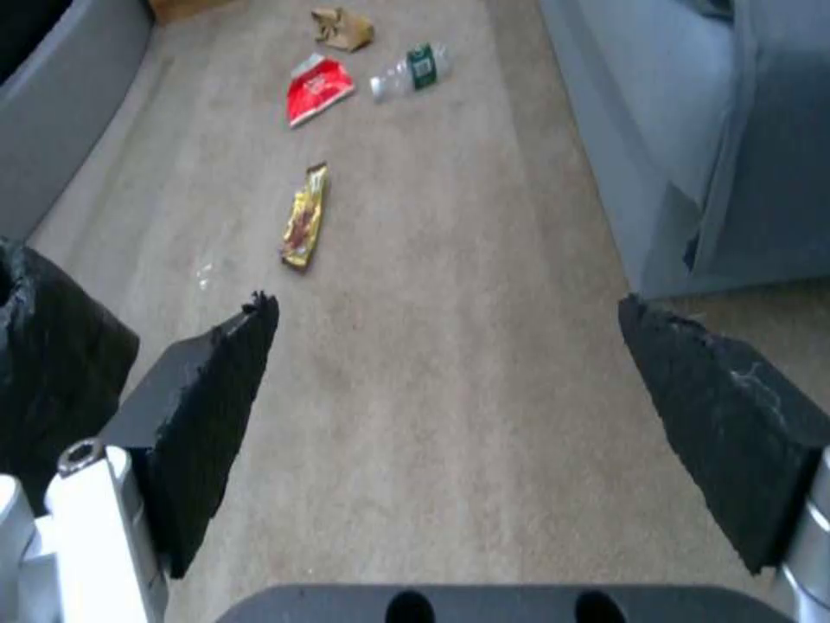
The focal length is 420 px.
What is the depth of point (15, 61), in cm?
100.6
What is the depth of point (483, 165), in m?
0.786
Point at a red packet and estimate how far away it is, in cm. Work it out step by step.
Position in the image: (317, 87)
Opposite edges: (286, 102), (343, 66)
Apparent size = sqrt((343 - 286)**2 + (102 - 66)**2) = 67 px
True size ~ 14.8 cm
Distance = focal length * true size / apparent size = 420 * 14.8 / 67 = 92.8 cm
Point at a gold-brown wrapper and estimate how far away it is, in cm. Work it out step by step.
Position in the image: (304, 215)
Opposite edges: (293, 268), (318, 164)
Apparent size = sqrt((318 - 293)**2 + (268 - 164)**2) = 107 px
True size ~ 19.4 cm
Distance = focal length * true size / apparent size = 420 * 19.4 / 107 = 76.1 cm
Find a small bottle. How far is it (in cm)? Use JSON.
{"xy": [411, 71], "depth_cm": 92.4}
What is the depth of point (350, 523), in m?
0.529
